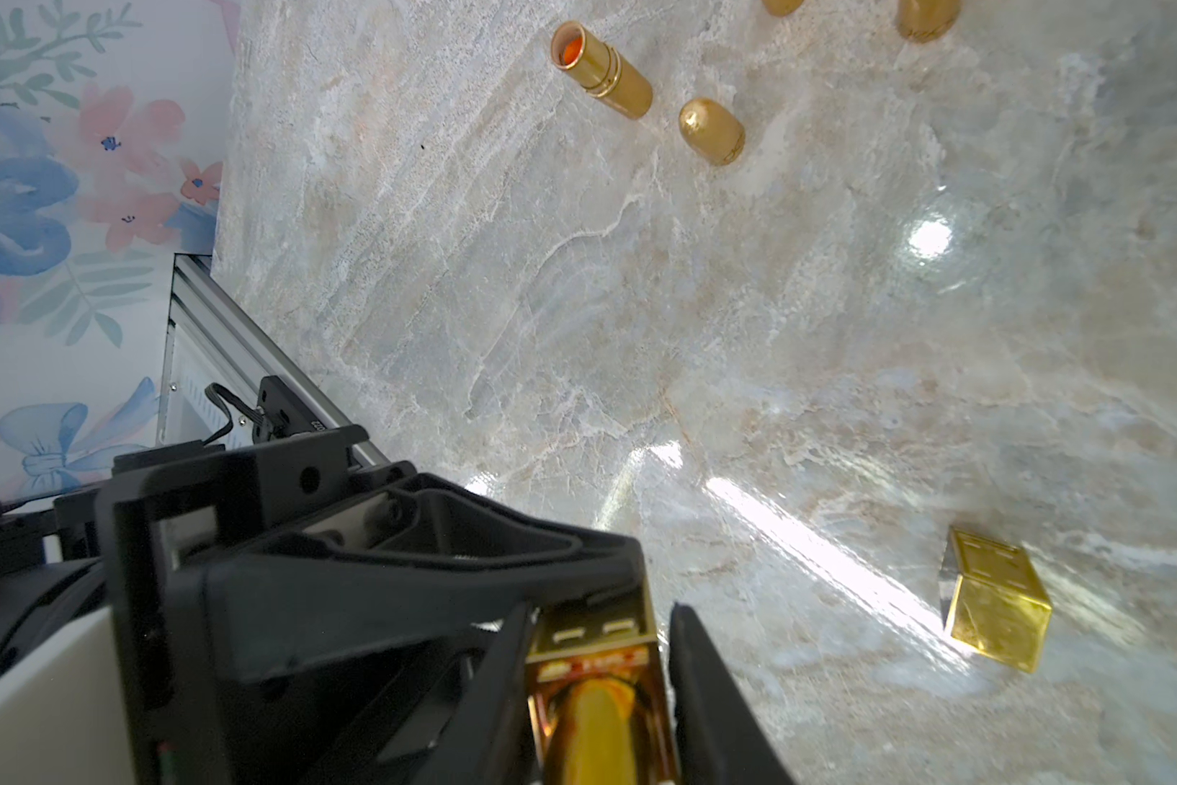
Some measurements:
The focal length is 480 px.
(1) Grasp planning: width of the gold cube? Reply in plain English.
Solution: About 38 millimetres.
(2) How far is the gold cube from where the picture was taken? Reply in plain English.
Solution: The gold cube sits about 149 millimetres away.
